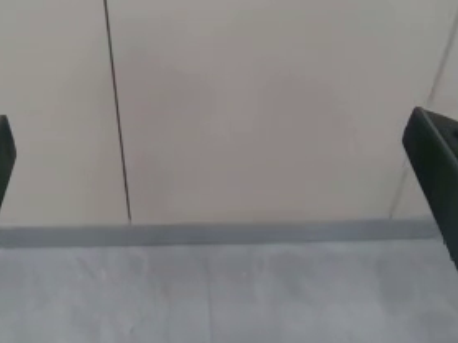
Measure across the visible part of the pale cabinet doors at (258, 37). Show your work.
Real size ≈ 40.7 cm
Endpoints: (112, 37), (444, 37)
Size in the image = 444 - 112 = 332 px
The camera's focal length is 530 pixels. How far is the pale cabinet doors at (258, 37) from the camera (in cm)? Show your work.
Distance = focal length × real size / size in the image = 530 × 40.7 / 332 = 65.0 cm
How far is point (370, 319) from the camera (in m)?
0.840
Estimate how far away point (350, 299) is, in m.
0.867
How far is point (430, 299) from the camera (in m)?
0.863
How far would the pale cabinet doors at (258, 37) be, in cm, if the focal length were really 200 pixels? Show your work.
Distance = focal length × real size / size in the image = 200 × 40.7 / 332 = 24.5 cm
